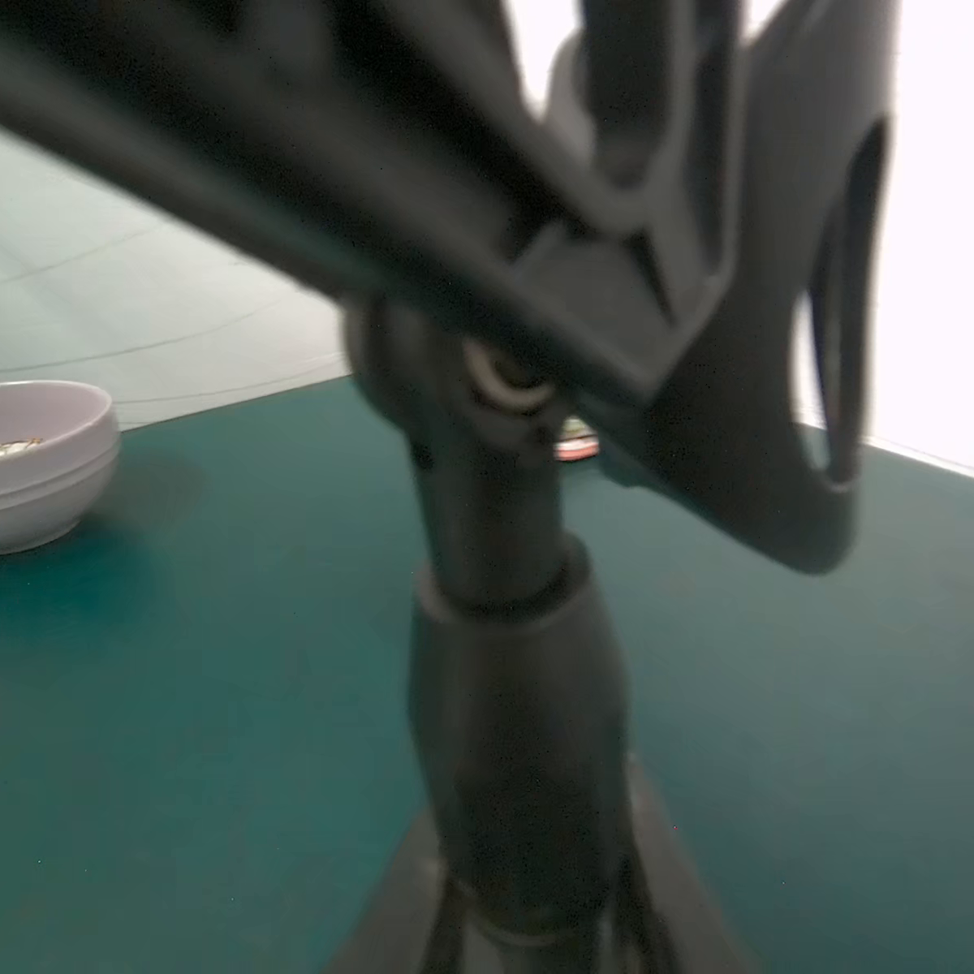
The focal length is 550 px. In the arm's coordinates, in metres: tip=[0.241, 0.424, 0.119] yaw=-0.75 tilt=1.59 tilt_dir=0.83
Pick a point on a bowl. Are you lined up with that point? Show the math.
Bowl: at (45, 489)
Spot straight below the gripper: (528, 790)
Offset right in the image ≈ -0.258 m
Offset up in the image ≈ 0.197 m
Image right, in the arm's axes = (cos(yaw), sin(yaw)) = (cos(-0.75), sin(-0.75)) = (0.732, -0.682)
Image up, in the arm's axes = (-sin(yaw), cos(yaw)) = (0.682, 0.732)
Move = offset right × image right + offset up × image up = -0.258 × (0.732, -0.682) + 0.197 × (0.682, 0.732) = (-0.055, 0.320) m
New position = tip + move = (0.241, 0.424) + (-0.055, 0.320) = (0.186, 0.744) m
Length of the move = √((-0.055)² + 0.320²) = 0.325 m
Lined up (within 0.02 m)? 0.325 ≥ 0.02, so no
